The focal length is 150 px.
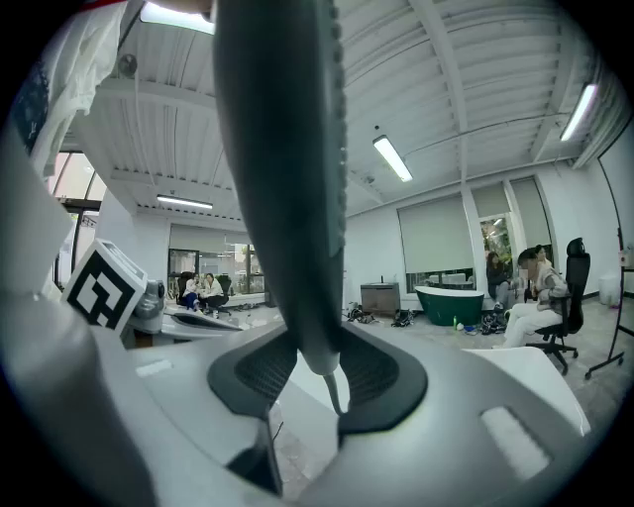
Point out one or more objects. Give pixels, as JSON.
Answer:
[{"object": "dark handle", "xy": [282, 179]}]

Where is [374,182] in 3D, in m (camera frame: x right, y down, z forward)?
(1.112, -1.350, 2.762)

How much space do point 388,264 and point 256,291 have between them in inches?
166.46

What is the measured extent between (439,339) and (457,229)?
217.1 cm

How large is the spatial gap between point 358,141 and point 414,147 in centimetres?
87.9

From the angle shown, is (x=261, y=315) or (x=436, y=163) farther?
(x=261, y=315)

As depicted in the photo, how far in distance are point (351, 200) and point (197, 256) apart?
4.642 m

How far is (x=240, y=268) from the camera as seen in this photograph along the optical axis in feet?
14.997

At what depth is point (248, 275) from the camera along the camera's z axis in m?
4.718

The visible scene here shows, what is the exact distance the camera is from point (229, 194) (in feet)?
8.857

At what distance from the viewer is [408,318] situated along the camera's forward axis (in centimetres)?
234.3

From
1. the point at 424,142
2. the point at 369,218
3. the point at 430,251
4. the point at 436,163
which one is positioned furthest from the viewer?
the point at 369,218

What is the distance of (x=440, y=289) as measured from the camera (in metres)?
2.273

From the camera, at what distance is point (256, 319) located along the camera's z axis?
10.382 feet

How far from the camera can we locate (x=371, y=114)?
4.198 feet

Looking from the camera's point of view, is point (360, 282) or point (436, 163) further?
point (360, 282)

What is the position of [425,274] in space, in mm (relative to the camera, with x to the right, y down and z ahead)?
(2304, 551, 2837)

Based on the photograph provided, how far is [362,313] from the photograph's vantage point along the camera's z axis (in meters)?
2.912
